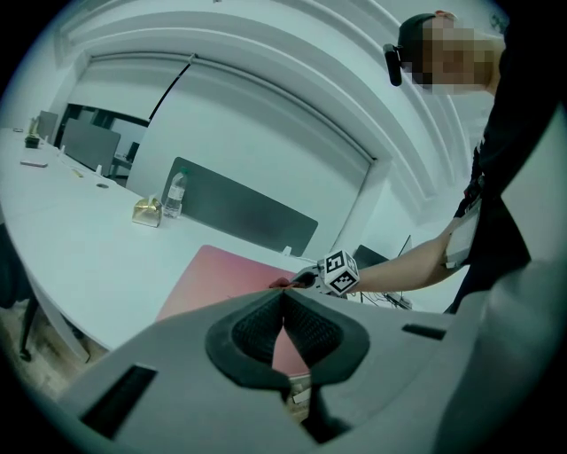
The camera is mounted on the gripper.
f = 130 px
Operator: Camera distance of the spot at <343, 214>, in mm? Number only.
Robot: 1123
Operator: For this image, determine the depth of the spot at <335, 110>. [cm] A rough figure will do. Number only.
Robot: 77
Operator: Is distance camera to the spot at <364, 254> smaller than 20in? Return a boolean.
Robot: False
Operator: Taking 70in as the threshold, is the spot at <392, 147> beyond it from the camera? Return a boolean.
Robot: False
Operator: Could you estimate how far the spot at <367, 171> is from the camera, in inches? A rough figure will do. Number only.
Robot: 43
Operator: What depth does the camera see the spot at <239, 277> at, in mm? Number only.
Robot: 369
